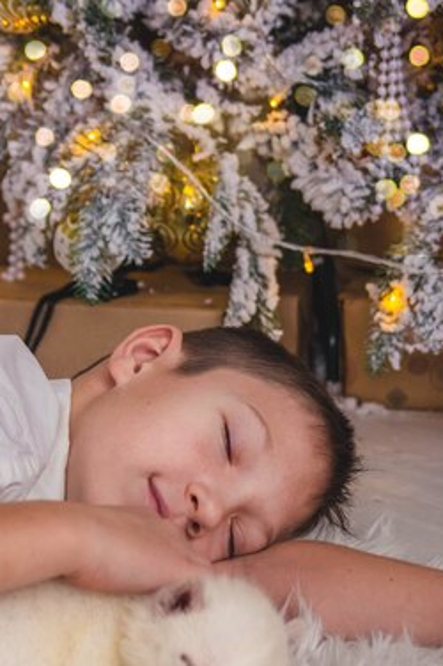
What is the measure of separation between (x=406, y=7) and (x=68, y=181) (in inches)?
20.9

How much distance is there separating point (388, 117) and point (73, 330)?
0.56 m

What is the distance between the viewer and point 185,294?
192 cm

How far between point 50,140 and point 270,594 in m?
0.96

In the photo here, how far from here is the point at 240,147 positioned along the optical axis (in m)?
1.83

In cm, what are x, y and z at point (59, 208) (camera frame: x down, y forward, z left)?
(-18, 180, 23)

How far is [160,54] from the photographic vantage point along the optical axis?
1.92 metres

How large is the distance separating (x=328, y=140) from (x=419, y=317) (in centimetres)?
28

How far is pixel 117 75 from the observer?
1766 millimetres

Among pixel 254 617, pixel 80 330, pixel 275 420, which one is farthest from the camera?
pixel 80 330

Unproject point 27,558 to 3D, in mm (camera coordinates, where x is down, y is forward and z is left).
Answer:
(147, 818, 126)

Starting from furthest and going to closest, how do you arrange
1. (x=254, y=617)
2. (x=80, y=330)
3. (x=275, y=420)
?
(x=80, y=330)
(x=275, y=420)
(x=254, y=617)

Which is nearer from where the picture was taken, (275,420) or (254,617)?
(254,617)

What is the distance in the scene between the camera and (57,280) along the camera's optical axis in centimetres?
202

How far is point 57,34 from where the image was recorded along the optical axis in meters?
1.90

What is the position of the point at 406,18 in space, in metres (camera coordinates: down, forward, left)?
(-0.43, 1.71, -0.26)

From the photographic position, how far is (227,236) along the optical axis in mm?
1844

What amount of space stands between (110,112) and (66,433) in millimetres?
803

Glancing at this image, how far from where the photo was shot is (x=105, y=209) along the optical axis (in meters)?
1.76

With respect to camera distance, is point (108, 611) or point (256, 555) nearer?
point (108, 611)

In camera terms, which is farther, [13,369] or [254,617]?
[13,369]

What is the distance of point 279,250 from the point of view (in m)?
1.87

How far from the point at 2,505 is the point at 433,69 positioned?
117 cm
